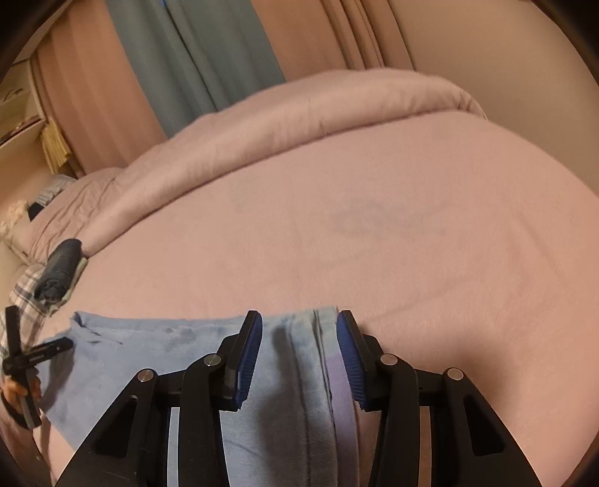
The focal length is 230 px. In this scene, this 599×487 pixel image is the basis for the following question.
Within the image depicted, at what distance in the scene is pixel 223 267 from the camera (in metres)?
0.244

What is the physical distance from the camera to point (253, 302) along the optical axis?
0.636ft

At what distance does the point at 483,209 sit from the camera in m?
0.175

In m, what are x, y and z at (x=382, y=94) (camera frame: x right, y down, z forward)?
(0.174, -0.328, 0.377)

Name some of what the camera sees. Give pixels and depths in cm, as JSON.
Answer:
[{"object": "paler lilac strip", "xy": [341, 390], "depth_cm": 11.8}, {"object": "pants", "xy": [292, 375], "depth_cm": 13.2}]

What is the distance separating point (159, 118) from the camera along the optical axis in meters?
0.970

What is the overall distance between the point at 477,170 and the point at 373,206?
0.514 ft

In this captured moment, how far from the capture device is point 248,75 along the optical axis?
878 millimetres

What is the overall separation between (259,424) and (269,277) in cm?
12.7

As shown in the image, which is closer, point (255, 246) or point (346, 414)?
point (346, 414)

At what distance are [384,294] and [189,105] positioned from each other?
1.295 metres

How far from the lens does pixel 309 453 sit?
3.65 inches

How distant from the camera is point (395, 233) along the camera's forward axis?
198mm

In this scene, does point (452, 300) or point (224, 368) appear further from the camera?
point (452, 300)

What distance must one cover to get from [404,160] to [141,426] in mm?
351

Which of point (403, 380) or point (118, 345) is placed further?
point (118, 345)

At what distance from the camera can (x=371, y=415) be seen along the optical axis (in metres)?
0.107

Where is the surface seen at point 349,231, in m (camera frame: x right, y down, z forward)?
(0.049, -0.022, 0.220)
